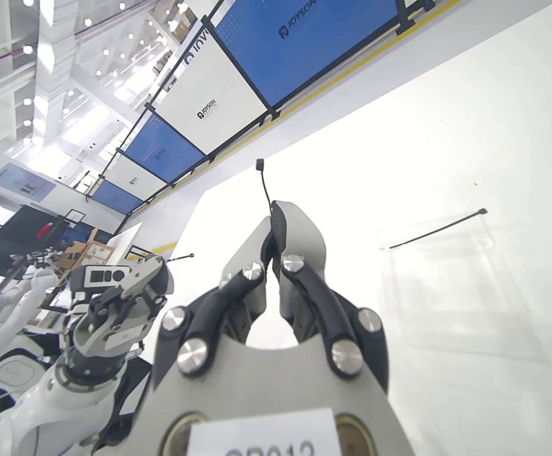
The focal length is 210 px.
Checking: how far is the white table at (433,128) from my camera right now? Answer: It's roughly 0.310m from the lens.
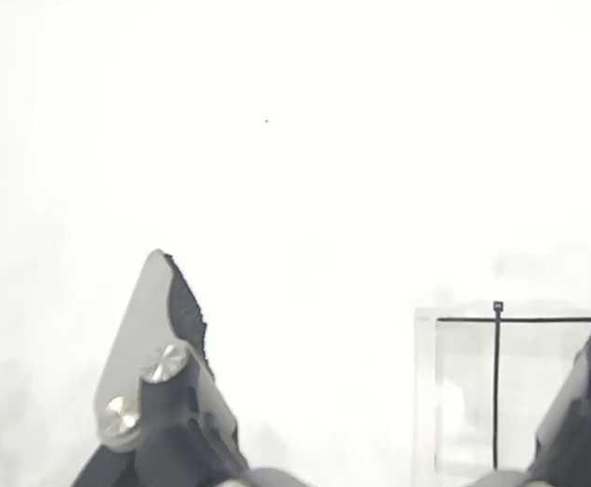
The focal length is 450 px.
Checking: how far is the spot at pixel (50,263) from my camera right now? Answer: It's roughly 0.413m from the lens.
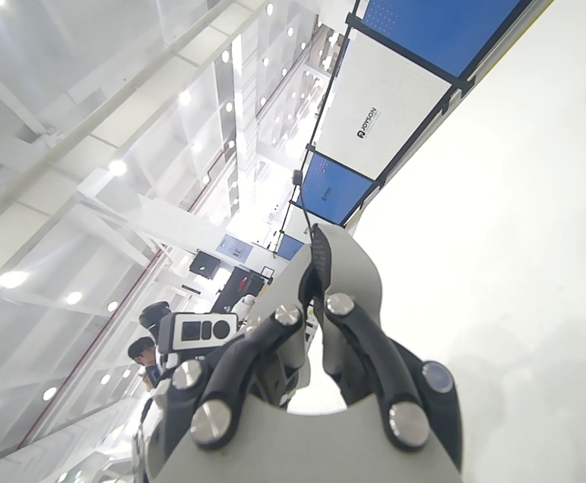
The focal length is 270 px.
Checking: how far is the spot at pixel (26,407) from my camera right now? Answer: It's roughly 6.984m from the lens.
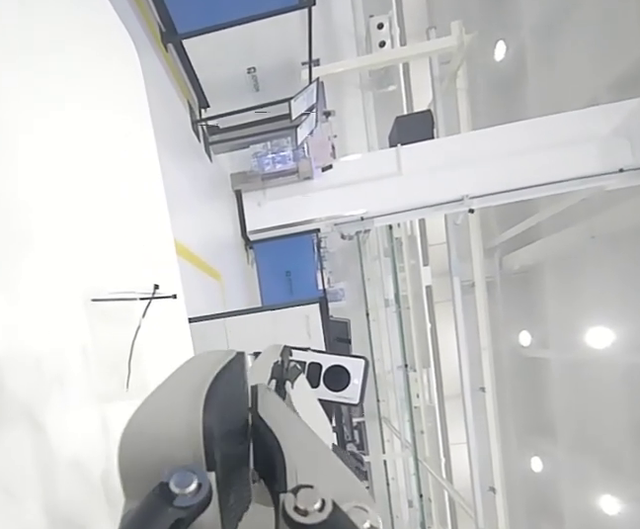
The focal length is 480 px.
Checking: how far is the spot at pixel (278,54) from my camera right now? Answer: It's roughly 3.636m from the lens.
